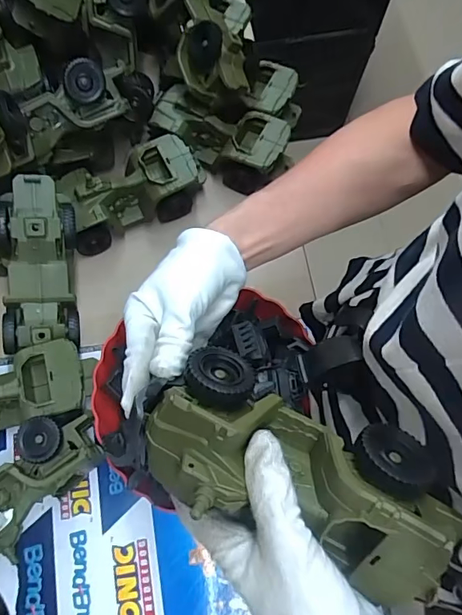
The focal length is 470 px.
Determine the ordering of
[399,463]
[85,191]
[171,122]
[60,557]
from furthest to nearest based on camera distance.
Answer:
[171,122] → [85,191] → [60,557] → [399,463]

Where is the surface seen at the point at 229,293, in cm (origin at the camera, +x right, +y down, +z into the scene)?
(-0.2, -1.0, 35.8)

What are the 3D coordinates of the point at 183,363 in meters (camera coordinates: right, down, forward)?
(-0.032, 0.038, 0.309)

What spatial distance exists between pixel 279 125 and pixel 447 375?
1.429 ft

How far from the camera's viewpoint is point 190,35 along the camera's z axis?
543 mm

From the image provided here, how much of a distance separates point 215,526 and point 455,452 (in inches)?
5.65

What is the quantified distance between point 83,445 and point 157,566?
0.156 m

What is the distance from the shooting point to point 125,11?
52.7 cm

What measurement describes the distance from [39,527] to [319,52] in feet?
4.068

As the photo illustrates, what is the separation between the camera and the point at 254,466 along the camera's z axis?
25.3 cm

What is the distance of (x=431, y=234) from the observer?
35.7cm

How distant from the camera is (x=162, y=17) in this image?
22.89 inches

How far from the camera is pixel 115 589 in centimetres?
45.5

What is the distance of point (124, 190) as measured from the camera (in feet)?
1.822

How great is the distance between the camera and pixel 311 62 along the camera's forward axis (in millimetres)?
1254

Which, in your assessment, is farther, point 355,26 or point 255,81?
point 355,26

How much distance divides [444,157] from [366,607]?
31.7cm

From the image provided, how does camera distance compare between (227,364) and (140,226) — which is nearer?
(227,364)

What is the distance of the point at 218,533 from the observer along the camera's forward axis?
27.4 centimetres

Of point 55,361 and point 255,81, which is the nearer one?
point 55,361

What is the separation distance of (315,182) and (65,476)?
344 mm

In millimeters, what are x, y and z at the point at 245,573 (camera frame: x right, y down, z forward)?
(8, 149, 254)

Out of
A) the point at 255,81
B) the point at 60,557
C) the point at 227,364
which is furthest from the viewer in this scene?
the point at 255,81
